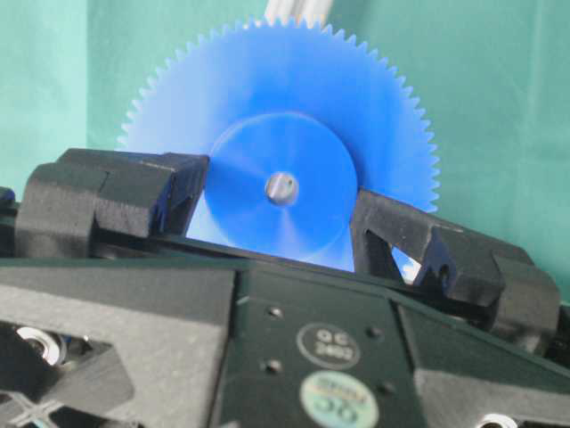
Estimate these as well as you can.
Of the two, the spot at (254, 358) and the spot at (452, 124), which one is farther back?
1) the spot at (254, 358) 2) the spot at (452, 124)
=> 2) the spot at (452, 124)
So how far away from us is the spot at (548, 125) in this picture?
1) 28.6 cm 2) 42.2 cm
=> 1) 28.6 cm
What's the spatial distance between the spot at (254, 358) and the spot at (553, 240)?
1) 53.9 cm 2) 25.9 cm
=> 2) 25.9 cm
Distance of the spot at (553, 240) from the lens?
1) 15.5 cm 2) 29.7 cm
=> 2) 29.7 cm
